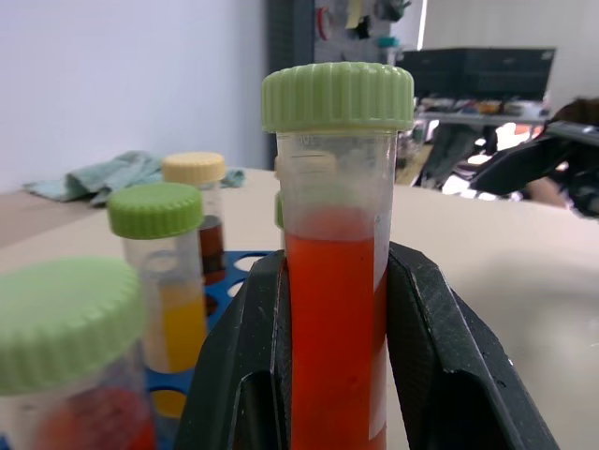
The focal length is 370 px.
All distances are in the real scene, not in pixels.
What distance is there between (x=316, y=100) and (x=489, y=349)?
0.053m

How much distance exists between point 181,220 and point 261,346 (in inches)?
3.70

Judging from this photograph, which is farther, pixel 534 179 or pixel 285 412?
pixel 534 179

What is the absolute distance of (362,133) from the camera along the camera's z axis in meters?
0.074

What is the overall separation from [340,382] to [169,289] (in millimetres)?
98

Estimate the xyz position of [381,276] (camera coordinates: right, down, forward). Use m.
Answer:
(0.018, 0.011, 0.081)

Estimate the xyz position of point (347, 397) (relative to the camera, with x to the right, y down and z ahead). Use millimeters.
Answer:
(11, 40, 85)

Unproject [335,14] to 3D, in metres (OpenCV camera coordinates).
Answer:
(0.108, -0.659, 1.134)

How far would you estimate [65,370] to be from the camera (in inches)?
3.01

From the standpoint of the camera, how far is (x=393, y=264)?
0.081m

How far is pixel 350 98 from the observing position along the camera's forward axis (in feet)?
0.229

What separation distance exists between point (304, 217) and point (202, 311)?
0.115m

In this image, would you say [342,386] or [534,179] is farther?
[534,179]

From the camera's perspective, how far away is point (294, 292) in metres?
0.084

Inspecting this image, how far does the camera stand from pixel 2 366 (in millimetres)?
73

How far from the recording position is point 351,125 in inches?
2.81

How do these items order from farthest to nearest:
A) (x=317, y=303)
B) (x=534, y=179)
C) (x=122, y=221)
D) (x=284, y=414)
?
(x=534, y=179), (x=122, y=221), (x=317, y=303), (x=284, y=414)

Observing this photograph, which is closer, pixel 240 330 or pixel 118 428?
pixel 240 330

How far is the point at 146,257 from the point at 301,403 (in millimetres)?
89

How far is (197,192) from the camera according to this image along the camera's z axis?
0.505 feet

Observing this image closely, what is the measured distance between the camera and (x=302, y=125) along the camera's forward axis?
7.3 centimetres

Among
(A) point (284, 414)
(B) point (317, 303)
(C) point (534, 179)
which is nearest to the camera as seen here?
(A) point (284, 414)
